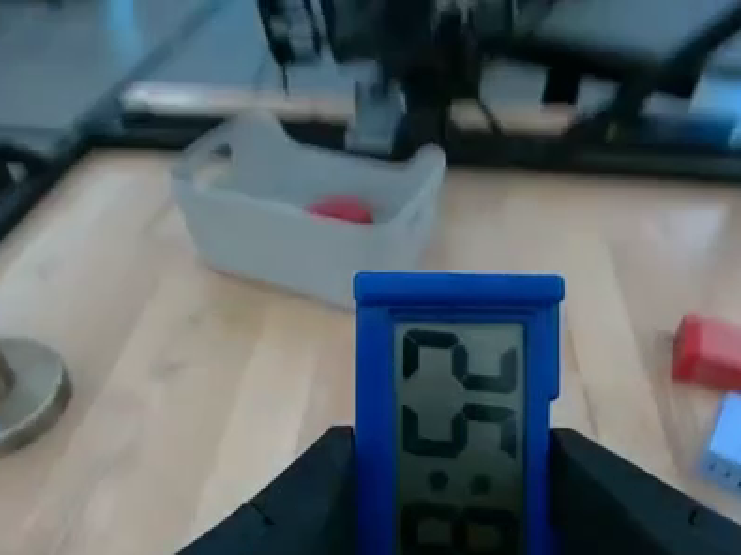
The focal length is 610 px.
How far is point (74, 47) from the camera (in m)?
3.363
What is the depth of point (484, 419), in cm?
9.9
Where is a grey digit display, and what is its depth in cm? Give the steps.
Pixel: (460, 359)
Edges: (396, 465), (522, 465)
Span in the image = 522 - 396 = 126 px
Physical span: about 2.0 cm
Depth = focal length * physical span / span in the image = 610 * 2.0 / 126 = 9.7 cm
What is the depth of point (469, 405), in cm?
9.9
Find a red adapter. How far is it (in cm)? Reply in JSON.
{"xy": [723, 353], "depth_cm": 41.7}
